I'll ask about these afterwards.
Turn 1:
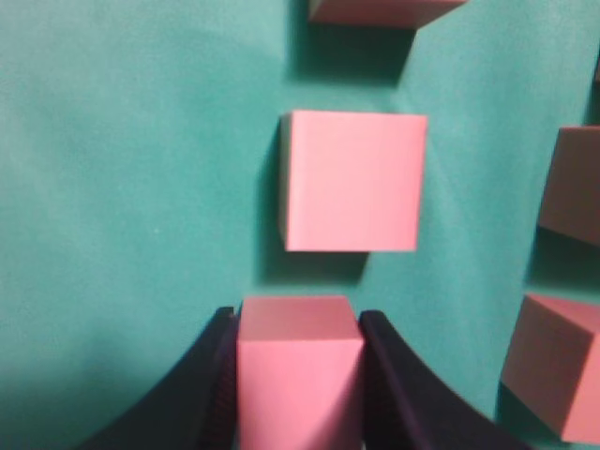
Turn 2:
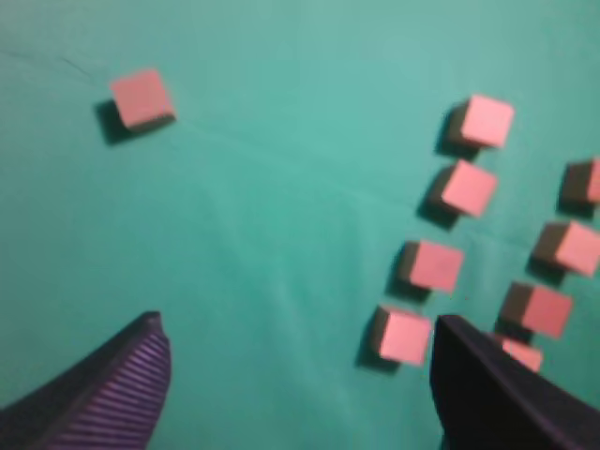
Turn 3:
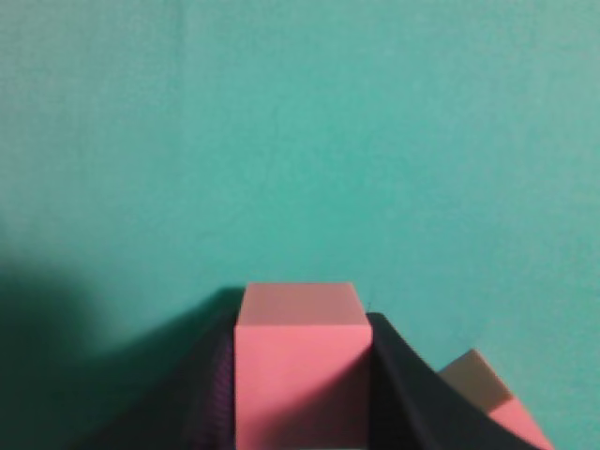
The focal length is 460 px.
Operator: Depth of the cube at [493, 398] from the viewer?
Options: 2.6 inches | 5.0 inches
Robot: 5.0 inches
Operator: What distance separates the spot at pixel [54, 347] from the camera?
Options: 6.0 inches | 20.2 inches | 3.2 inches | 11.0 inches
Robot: 6.0 inches
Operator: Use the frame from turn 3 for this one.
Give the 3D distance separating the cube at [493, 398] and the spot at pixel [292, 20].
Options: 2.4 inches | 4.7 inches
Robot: 4.7 inches
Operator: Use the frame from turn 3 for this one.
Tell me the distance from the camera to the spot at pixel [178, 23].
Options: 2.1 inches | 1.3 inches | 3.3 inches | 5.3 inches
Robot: 5.3 inches
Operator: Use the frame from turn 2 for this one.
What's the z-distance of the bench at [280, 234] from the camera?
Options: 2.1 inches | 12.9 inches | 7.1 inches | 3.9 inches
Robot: 12.9 inches
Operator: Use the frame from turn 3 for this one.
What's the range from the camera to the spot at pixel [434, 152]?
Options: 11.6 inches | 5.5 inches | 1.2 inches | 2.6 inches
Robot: 5.5 inches
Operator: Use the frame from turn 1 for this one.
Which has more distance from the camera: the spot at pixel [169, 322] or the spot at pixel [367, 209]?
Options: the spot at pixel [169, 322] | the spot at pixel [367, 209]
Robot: the spot at pixel [169, 322]
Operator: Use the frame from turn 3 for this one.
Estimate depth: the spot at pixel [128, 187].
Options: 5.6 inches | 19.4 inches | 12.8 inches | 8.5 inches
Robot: 5.6 inches
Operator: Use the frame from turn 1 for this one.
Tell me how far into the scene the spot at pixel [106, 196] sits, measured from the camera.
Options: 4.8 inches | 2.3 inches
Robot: 4.8 inches
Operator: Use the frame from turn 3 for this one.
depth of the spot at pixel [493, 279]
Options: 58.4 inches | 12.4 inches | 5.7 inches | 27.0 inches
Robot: 5.7 inches
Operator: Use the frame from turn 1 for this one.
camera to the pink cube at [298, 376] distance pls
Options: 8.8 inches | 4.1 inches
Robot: 4.1 inches
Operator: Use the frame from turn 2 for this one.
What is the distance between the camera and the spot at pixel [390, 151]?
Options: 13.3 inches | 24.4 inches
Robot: 13.3 inches
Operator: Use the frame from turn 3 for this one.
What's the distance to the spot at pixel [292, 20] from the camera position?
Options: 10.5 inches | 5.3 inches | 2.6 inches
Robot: 5.3 inches
